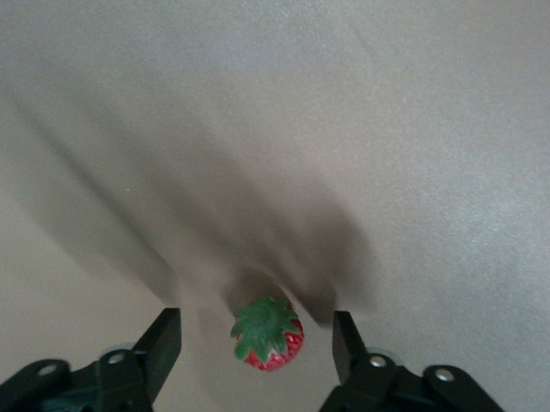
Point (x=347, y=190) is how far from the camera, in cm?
13.8
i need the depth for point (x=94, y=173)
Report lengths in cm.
15.5
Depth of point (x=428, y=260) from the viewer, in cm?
14.1
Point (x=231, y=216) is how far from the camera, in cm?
15.0
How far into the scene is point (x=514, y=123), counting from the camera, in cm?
12.1
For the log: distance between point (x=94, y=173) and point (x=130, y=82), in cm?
4.6
